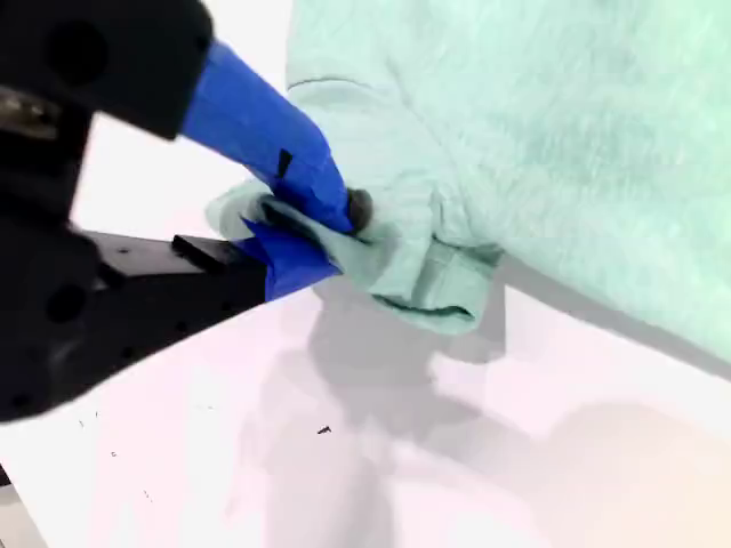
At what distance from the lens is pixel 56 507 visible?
0.21m

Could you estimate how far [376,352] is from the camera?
0.444 feet
